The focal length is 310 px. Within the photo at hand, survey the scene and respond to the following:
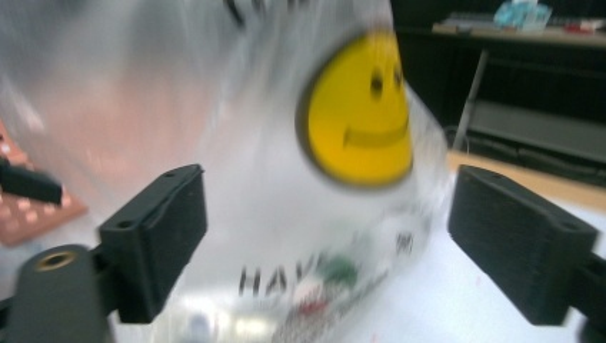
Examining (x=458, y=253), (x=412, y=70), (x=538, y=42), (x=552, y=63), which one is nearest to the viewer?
(x=458, y=253)

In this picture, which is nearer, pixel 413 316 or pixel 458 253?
pixel 413 316

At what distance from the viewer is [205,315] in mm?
218

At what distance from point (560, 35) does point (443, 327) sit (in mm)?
1097

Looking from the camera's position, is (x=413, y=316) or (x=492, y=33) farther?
(x=492, y=33)

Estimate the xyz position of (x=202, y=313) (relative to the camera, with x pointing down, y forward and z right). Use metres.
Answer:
(0.101, 0.218, -0.071)

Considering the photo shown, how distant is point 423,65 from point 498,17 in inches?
23.47

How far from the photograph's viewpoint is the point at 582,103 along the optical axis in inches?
49.90

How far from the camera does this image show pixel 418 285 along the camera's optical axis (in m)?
0.243

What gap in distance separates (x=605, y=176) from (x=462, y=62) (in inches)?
31.66

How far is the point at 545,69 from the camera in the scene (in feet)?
4.219

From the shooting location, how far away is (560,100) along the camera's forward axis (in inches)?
51.25

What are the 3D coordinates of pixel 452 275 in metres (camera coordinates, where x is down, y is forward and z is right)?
(0.083, 0.248, 0.120)

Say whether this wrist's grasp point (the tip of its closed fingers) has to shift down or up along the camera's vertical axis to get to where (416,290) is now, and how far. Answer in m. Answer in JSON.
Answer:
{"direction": "down", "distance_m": 0.086}

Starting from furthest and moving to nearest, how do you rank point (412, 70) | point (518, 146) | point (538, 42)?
point (412, 70) > point (518, 146) > point (538, 42)

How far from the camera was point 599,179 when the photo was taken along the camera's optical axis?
1.394m

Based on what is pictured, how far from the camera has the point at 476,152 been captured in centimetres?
160.5

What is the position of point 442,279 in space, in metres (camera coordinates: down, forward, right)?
(0.086, 0.246, 0.111)

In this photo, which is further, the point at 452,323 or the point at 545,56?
the point at 545,56

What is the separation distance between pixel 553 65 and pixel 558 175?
55.5 centimetres

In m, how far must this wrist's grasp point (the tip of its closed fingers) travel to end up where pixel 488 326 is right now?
0.186

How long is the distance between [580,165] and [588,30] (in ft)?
2.457

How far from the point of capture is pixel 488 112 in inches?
58.04

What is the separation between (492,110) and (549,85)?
229mm

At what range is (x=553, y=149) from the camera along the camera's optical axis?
1379mm

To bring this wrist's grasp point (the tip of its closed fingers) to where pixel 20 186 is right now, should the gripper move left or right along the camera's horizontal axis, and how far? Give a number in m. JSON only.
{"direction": "left", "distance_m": 0.211}

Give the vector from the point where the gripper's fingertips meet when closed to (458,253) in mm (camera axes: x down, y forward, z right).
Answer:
(63, 150, 123)
